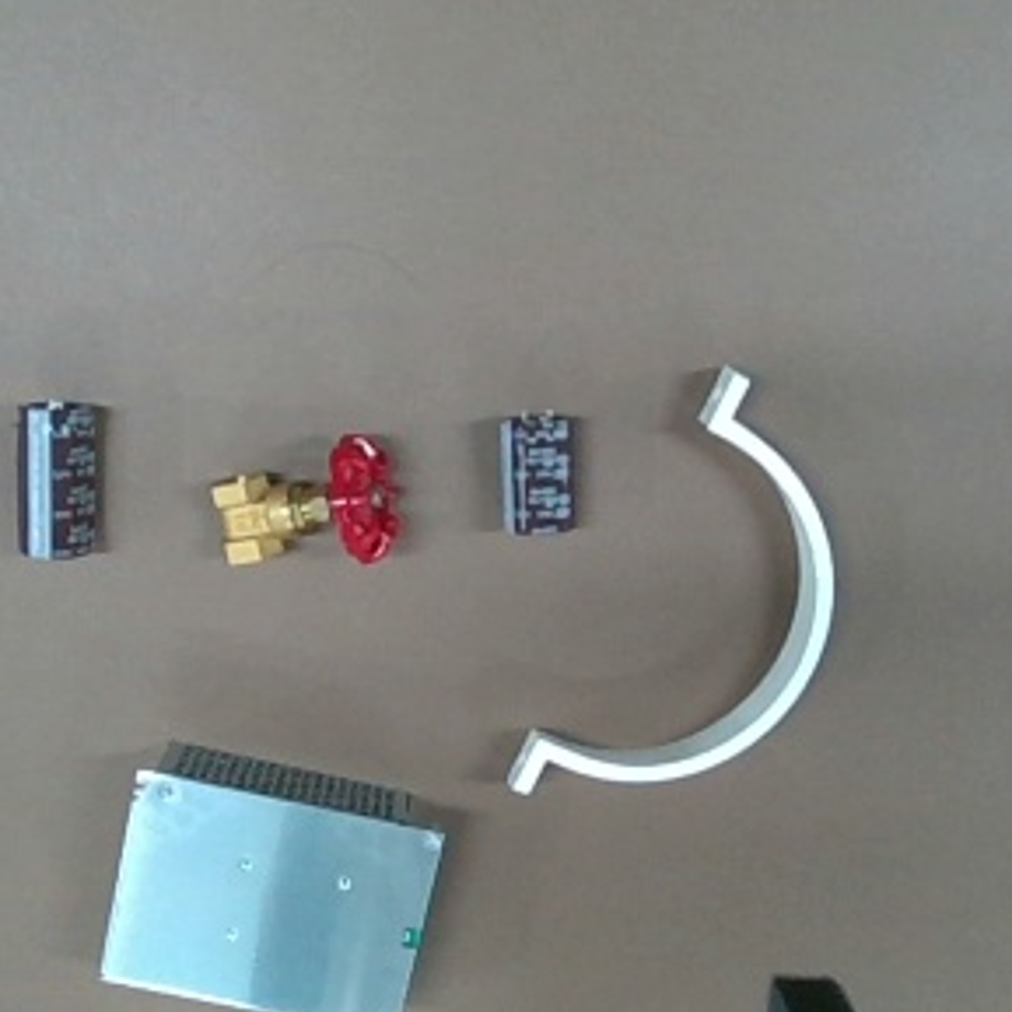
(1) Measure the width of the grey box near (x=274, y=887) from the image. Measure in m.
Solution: 0.129 m
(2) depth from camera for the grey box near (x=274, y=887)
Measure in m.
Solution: 0.569 m
